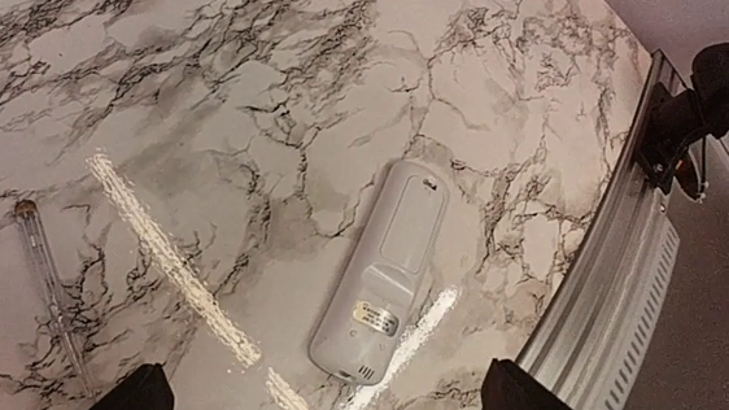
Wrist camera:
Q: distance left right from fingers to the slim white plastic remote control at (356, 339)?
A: 16 millimeters to the right
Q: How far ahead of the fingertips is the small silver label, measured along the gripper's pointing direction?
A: 109 millimeters
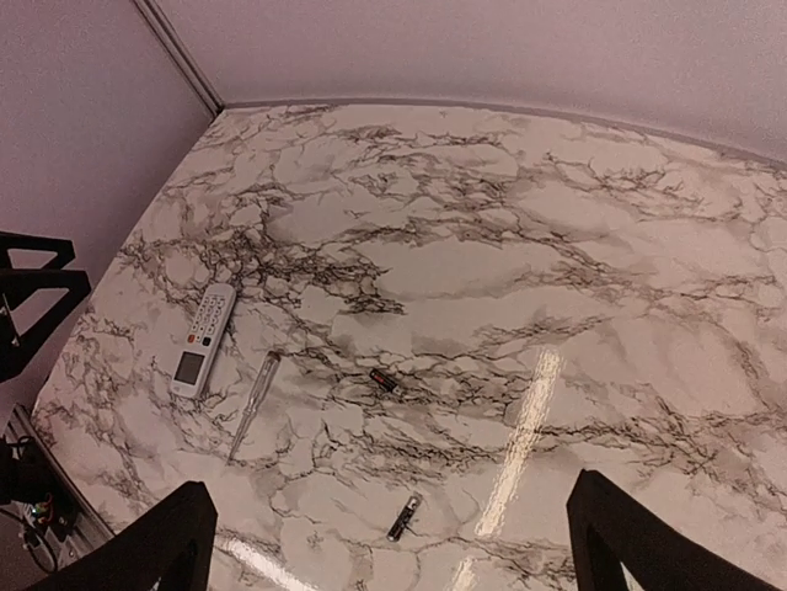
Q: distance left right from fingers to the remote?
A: 211 millimeters to the left
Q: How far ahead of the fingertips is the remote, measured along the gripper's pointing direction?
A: 327 millimeters
